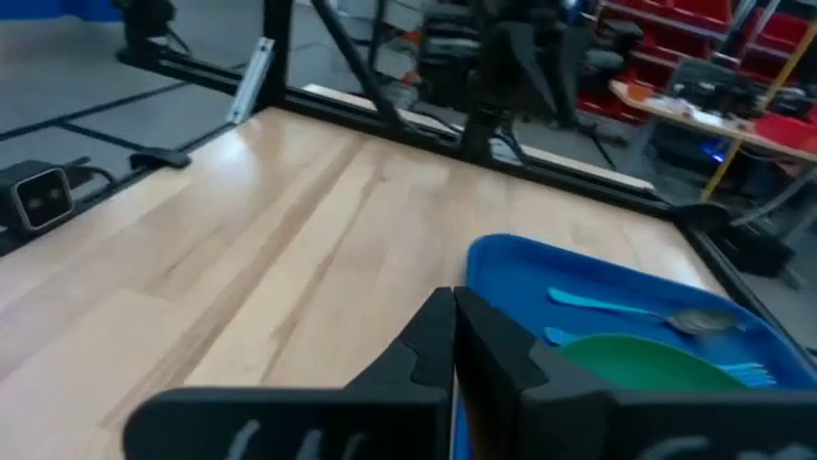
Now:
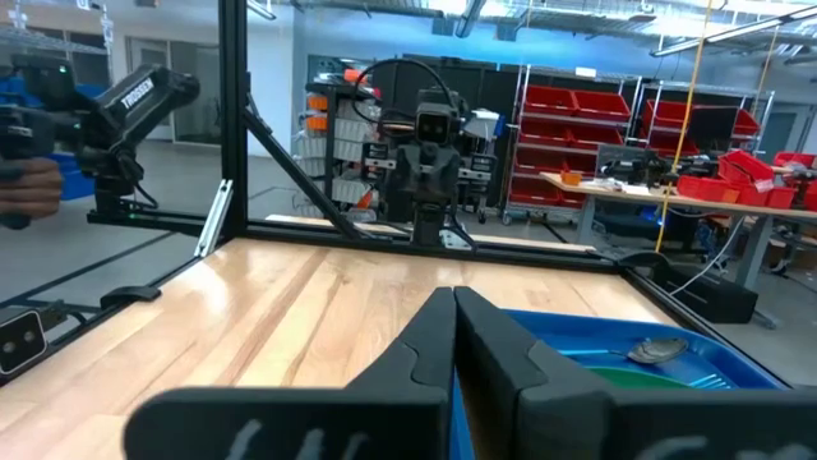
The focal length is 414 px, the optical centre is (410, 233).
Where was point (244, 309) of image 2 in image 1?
[275, 195]
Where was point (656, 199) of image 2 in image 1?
[727, 134]
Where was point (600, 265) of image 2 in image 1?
[656, 208]
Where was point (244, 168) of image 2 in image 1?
[287, 27]
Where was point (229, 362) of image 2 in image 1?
[255, 255]
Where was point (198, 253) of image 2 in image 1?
[231, 119]
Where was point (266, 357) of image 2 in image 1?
[293, 255]
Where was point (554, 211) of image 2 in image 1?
[606, 123]
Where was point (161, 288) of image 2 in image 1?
[191, 154]
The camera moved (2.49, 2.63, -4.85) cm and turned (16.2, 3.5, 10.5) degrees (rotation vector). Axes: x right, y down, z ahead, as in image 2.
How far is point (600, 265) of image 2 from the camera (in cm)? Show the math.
Match in image 1: (656, 208)
Lens distortion: small
With the camera's turn undone = (656, 208) rotated by (-16.2, -3.5, -10.5) degrees = (627, 283)
Disparity in x = 627 - 600 = 27 px
Pixels from centre = 627 - 410 = 217 px
Depth = (focal length * move right - pixels from centre * move ahead) / disparity = (414 * 2.49 - 217 * (-4.85)) / 27 = (1030.86 - (-1052.45)) / 27 = 2083.31 / 27 = 77.2 cm
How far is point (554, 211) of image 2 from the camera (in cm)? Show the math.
Match in image 1: (606, 123)
Lens distortion: small
With the camera's turn undone = (606, 123) rotated by (-16.2, -3.5, -10.5) degrees = (557, 214)
Disparity in x = 557 - 554 = 3 px, too small to triangulate
Depth by eye ≈ 456.6 cm
